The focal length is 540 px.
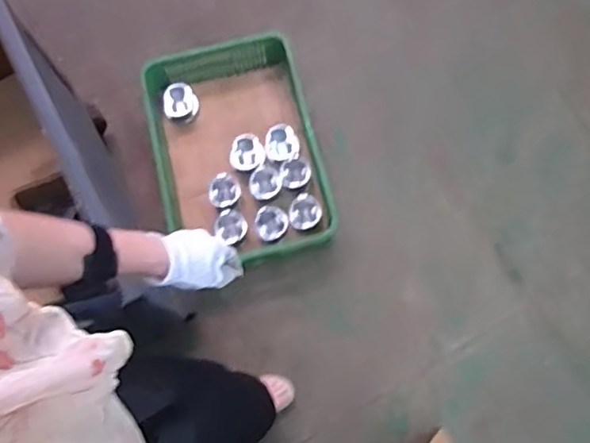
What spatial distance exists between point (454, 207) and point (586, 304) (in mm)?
421

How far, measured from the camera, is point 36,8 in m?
1.765

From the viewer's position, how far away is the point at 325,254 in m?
1.523

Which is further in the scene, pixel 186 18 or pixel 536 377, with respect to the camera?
pixel 186 18

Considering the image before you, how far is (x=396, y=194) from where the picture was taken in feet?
5.177

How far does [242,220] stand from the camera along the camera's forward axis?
4.718ft

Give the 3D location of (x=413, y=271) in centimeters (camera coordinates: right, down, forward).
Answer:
(32.6, 13.9, 149.8)

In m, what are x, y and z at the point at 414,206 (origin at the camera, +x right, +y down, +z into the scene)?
(0.342, -0.044, 1.563)

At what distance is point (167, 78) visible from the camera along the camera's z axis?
60.85 inches

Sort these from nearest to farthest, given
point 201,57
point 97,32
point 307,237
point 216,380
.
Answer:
point 216,380 < point 307,237 < point 201,57 < point 97,32

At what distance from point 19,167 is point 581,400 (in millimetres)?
1520

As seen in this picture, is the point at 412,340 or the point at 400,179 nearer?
the point at 412,340

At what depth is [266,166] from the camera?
1482 millimetres

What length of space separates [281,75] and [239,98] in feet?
0.454

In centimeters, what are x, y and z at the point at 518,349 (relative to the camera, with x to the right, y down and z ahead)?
(58.6, 33.6, 142.9)

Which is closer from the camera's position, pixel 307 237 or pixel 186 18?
pixel 307 237

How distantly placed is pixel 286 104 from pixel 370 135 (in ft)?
0.891

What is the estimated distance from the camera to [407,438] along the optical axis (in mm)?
1364

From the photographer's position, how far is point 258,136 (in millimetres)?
1564

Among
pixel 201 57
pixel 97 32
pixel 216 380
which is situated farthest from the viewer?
pixel 97 32

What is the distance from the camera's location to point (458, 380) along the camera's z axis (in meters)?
1.416

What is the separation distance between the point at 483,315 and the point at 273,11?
44.51 inches

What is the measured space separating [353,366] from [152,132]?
0.864 metres
